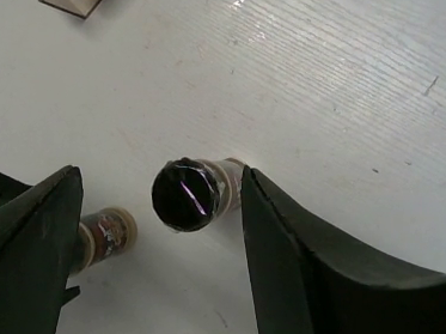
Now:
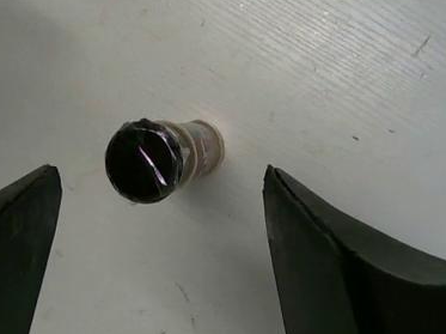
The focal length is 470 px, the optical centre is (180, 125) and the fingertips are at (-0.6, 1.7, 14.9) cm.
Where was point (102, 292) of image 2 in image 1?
[147, 320]
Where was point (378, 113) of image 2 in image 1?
[395, 147]
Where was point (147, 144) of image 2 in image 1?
[188, 179]
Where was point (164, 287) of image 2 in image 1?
[204, 315]
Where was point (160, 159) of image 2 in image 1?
[200, 192]
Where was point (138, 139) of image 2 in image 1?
[180, 175]
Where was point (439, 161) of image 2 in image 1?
out of view
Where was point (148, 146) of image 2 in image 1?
[189, 181]
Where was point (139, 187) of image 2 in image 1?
[181, 217]
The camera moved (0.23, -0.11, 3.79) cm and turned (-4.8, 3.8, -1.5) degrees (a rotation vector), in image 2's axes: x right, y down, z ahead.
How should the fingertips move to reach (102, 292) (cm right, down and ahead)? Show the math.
Match in image 1: (147, 320)
Lens distortion: small
Without the rotation = (147, 320) rotated by (4.8, -3.8, 1.5) degrees = (112, 275)
Shift in y = 275 - 292 = -17 px
Pixels from centre = 275 - 125 = 150 px
Depth = (focal length · move down - pixels from centre · move ahead) / shift = (470 · (-0.11) - 150 · 3.79) / (-17) = (-51.7 - 568.5) / (-17) = -620.2 / (-17) = 36.5 cm
Right of the camera = (x - centre x) · depth / focal length = (102 - 180) · 36.5 / 470 = -6.1 cm
Down from the camera = (y - centre y) · depth / focal length = (292 - 125) · 36.5 / 470 = 13.0 cm
From the fingertips = (right, down, depth) - fingertips = (-6.1, 13.0, 36.5) - (-0.6, 1.7, 14.9) = (-5.5, 11.3, 21.6) cm
Between the fingers? no
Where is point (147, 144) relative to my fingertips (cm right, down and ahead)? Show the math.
Match in image 1: (188, 179)
Lens distortion: small
Without the rotation = (188, 179) rotated by (4.8, -3.8, 1.5) degrees = (156, 139)
Shift in x = 156 - 147 = 9 px, too small to triangulate
Depth ≈ 22.8 cm
Right of the camera = (x - centre x) · depth / focal length = (147 - 180) · 22.8 / 470 = -1.6 cm
Down from the camera = (y - centre y) · depth / focal length = (144 - 125) · 22.8 / 470 = 0.9 cm
From the fingertips = (right, down, depth) - fingertips = (-1.6, 0.9, 22.8) - (-0.6, 1.7, 14.9) = (-1.0, -0.8, 7.9) cm
Between the fingers? no
